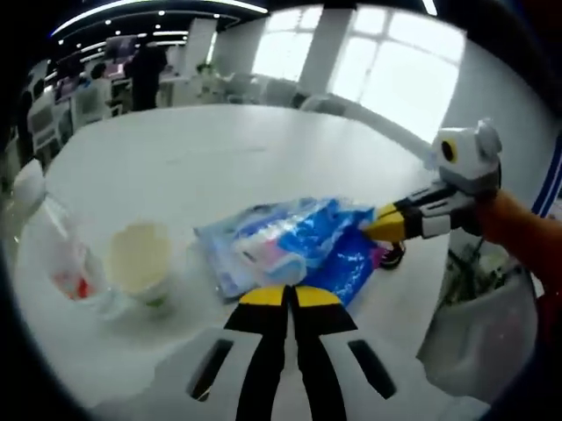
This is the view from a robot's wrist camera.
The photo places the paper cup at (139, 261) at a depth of 109 millimeters.
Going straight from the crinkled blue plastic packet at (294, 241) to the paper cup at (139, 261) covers 132 millimeters.
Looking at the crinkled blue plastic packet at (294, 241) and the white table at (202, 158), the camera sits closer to the crinkled blue plastic packet.
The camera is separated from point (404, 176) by 726 millimeters.
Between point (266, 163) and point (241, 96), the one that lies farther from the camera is point (241, 96).
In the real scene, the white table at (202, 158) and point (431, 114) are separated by 2383 millimeters, point to point.
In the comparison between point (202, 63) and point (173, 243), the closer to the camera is point (173, 243).
